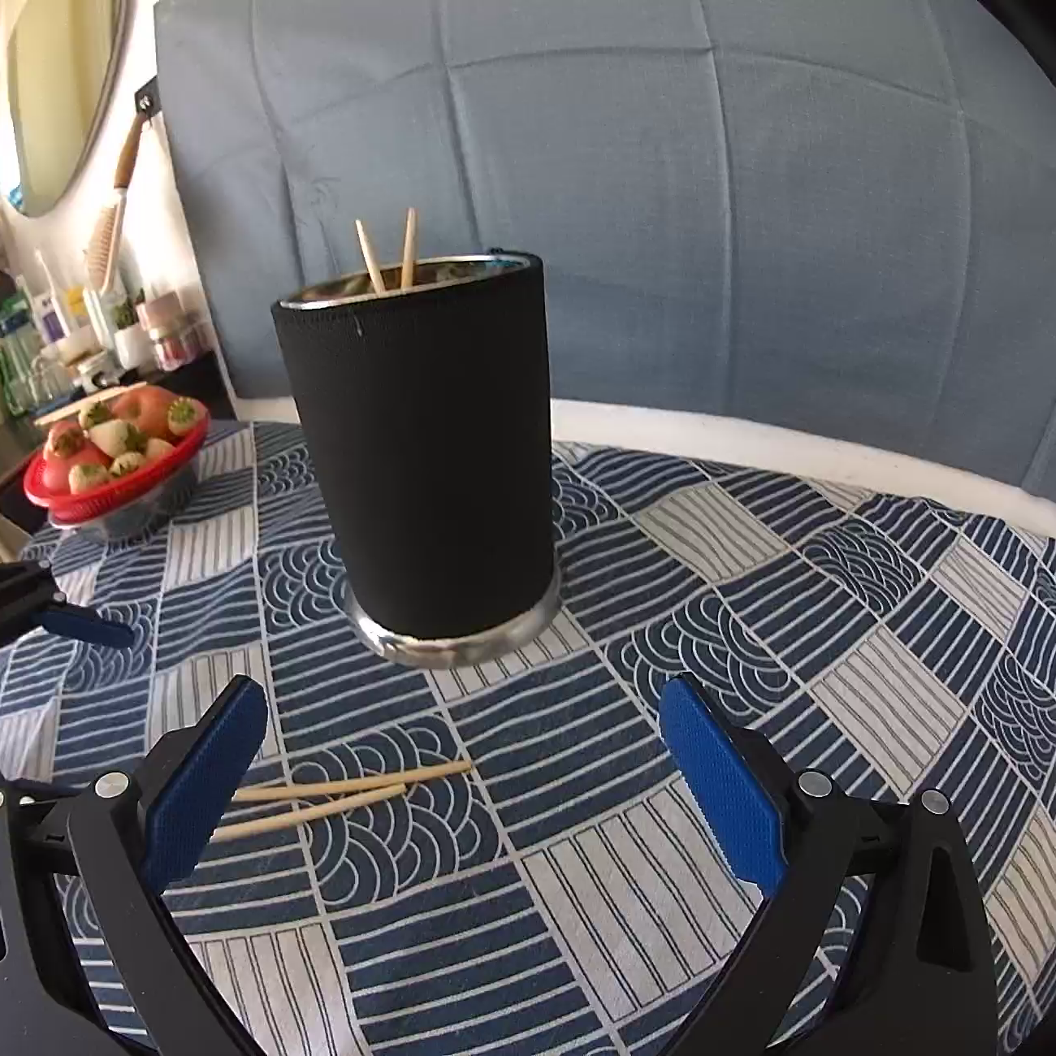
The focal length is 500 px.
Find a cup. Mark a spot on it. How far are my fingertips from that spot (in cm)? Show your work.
Where the fingertips would meet: pixel (460, 678), depth: about 12.9 cm
Cup: pixel (419, 390), depth: about 15.4 cm
Ahead = object depth - fingertip depth = 15.4 - 12.9 = 2.5 cm
Right of the fingertips: about -1.3 cm
Down from the fingertips: about -8.4 cm
Straight-line distance = sqrt(ahead^2 + right^2 + down^2) = sqrt(2.5^2 + (-1.3)^2 + (-8.4)^2) = 8.9 cm
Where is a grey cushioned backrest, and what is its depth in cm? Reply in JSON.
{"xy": [668, 140], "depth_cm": 24.5}
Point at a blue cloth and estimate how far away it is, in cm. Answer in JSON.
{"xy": [555, 896], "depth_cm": 13.6}
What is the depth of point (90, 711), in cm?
21.5
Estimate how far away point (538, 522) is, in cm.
21.5
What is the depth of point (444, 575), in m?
0.202
